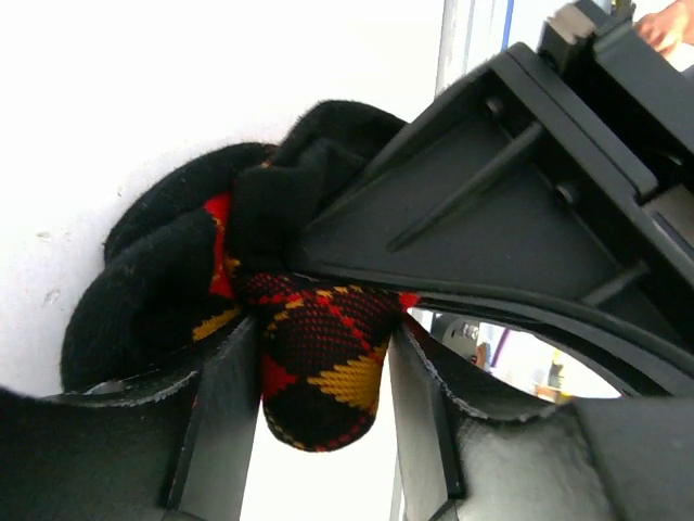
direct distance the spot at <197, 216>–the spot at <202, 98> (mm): 36
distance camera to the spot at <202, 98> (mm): 119
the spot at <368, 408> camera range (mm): 120
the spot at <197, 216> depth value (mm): 110
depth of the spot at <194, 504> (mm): 79
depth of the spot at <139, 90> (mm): 105
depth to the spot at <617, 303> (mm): 99
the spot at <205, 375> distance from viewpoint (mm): 84
